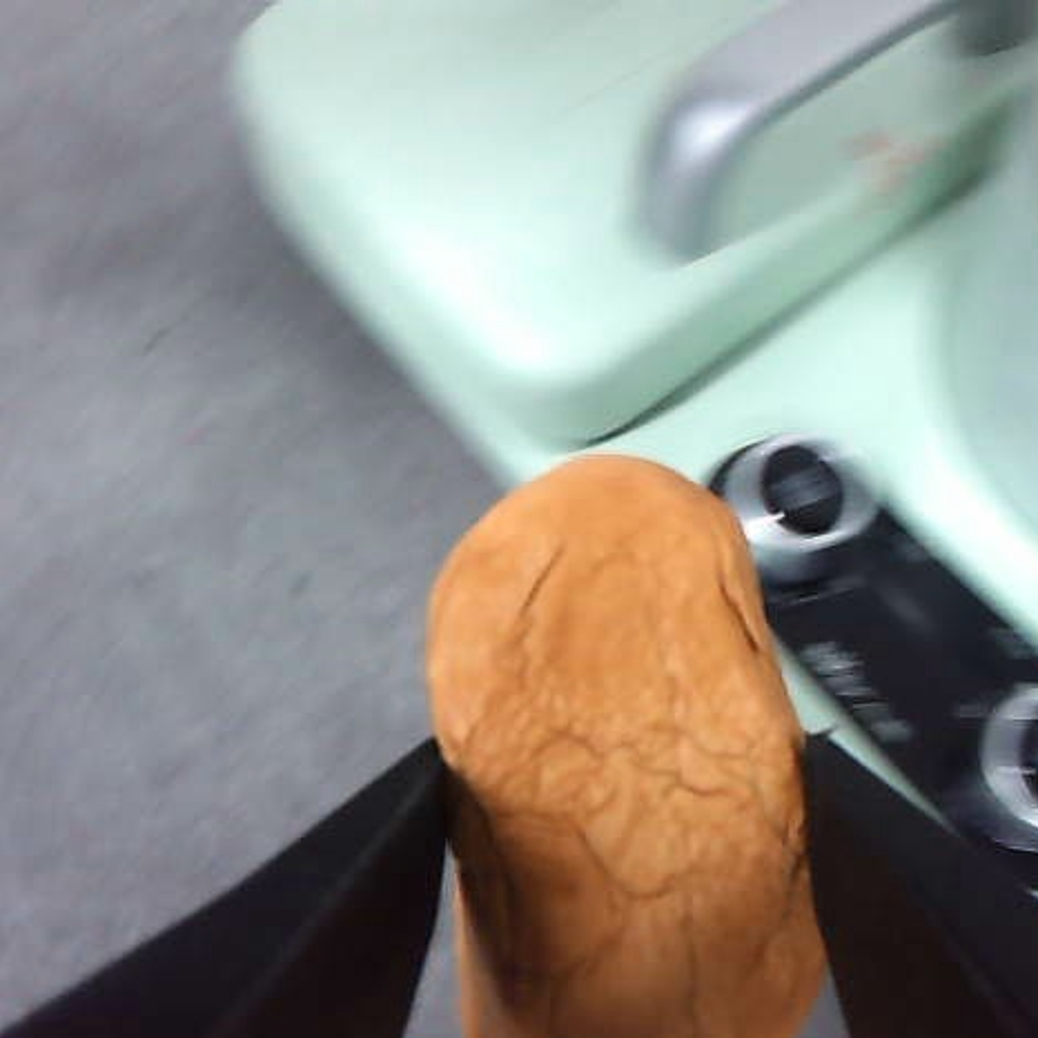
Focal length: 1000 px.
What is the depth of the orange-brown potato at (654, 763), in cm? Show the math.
Real span ≈ 3.8 cm
Edges: (458, 783), (799, 749)
Span in pixels = √((799 − 458)² + (783 − 749)²) = 343 px
Depth = focal length × real span / span in pixels = 1000 × 3.8 / 343 = 11.1 cm
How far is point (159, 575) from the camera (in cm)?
31.6
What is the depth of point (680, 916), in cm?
10.4
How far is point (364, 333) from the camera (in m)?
0.35
